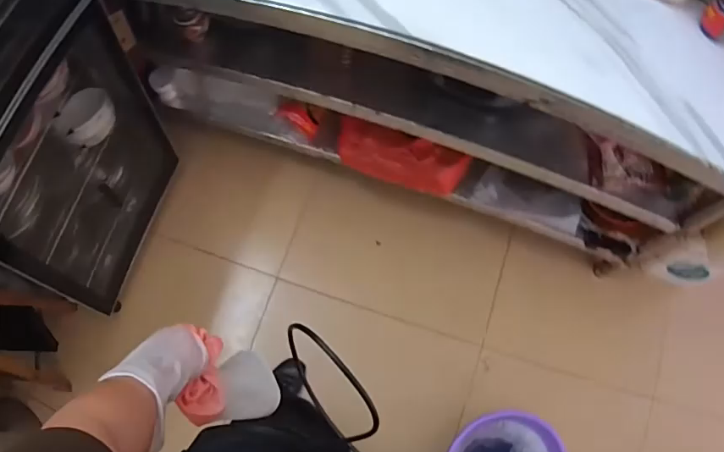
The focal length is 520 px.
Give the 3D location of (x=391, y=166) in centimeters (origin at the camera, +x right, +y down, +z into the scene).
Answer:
(7.3, -15.0, 131.3)

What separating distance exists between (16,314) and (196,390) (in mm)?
856

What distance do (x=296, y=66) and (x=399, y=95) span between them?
24.2 centimetres

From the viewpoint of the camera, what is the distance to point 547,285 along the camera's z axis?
4.732ft

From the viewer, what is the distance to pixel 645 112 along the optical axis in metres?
0.769

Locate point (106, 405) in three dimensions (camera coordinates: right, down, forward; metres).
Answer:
(-0.200, 0.137, 0.353)

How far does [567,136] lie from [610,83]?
333 mm

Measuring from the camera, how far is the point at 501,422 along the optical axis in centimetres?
126.1

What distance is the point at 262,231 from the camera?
1.477 meters

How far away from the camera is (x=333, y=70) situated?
44.21 inches

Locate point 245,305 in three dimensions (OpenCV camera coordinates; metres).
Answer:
(-0.328, 0.220, 1.425)

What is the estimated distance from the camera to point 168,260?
56.84 inches

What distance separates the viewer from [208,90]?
53.65 inches

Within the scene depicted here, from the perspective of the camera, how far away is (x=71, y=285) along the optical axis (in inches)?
45.75

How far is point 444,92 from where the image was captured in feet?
3.599
